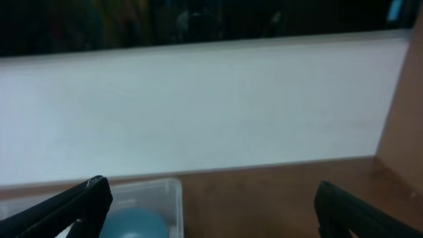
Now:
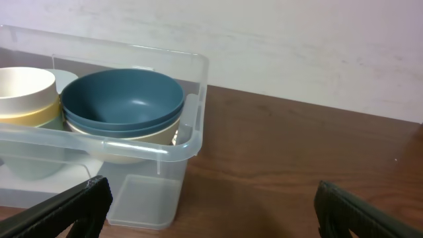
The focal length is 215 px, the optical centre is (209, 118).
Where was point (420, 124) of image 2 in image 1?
[373, 156]
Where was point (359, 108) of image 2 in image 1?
[322, 156]
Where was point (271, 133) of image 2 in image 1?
[252, 218]
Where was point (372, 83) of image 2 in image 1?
[324, 136]
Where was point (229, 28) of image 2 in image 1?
[192, 129]
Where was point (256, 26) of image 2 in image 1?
[214, 122]
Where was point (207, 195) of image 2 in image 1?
out of view
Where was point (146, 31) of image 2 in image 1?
[121, 147]
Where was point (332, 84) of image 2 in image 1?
[293, 145]
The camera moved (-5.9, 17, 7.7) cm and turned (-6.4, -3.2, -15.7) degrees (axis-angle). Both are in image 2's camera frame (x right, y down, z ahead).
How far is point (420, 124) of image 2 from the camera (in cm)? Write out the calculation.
In image 1: (373, 156)
Lens distortion: small
Corrected for the turn = (373, 156) rotated by (6.4, 3.2, 15.7) degrees = (374, 178)
Disparity in y = 178 − 124 = 54 px
Pixels from centre = 178 − 118 = 60 px
Depth = (focal length × move down − pixels from centre × move ahead) / disparity = (215 × 17 − 60 × 7.7) / 54 = (3655 − 462) / 54 = 3193 / 54 = 59.1 cm
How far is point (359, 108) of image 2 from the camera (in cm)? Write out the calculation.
In image 1: (322, 156)
Lens distortion: small
Corrected for the turn = (322, 156) rotated by (6.4, 3.2, 15.7) degrees = (323, 164)
Disparity in y = 164 − 108 = 56 px
Pixels from centre = 164 − 118 = 46 px
Depth = (focal length × move down − pixels from centre × move ahead) / disparity = (215 × 17 − 46 × 7.7) / 56 = (3655 − 354.2) / 56 = 3300.8 / 56 = 58.9 cm
